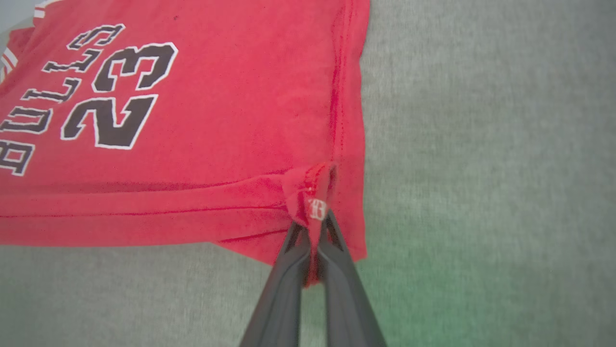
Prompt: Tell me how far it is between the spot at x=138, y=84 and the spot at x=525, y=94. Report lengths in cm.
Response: 24.6 cm

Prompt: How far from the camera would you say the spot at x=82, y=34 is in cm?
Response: 21.8 cm

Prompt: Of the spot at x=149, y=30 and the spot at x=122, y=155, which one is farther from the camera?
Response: the spot at x=149, y=30

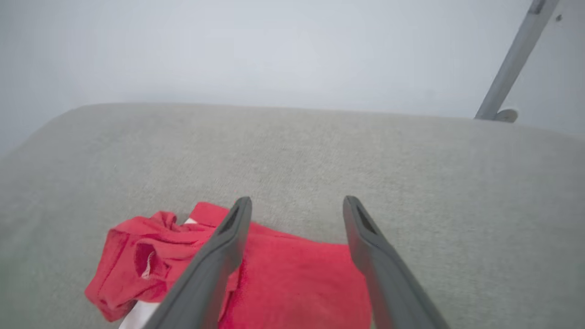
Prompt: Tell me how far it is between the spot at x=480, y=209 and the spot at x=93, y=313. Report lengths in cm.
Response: 38.0 cm

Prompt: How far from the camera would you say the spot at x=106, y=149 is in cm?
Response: 35.4 cm

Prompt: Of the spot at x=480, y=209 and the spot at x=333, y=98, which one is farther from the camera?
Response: the spot at x=333, y=98

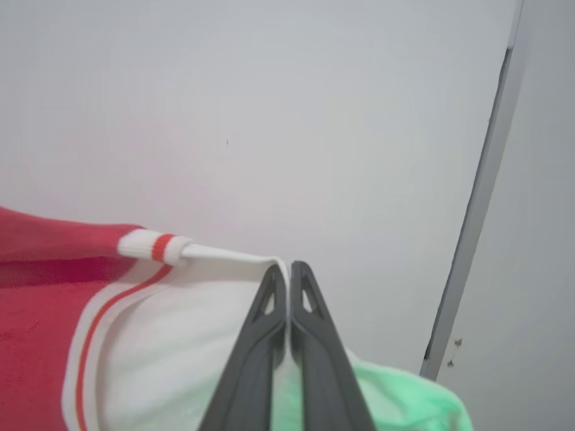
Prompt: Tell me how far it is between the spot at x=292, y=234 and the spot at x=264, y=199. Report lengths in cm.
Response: 5.0 cm

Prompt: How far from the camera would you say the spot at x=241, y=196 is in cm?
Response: 34.5 cm

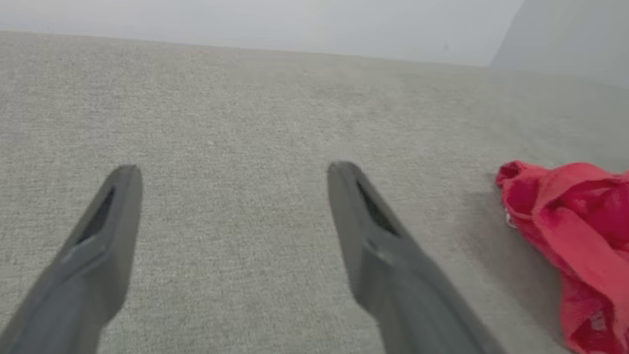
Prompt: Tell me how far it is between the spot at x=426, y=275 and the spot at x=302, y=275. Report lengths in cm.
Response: 16.0 cm

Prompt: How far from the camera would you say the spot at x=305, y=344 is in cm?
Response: 21.1 cm

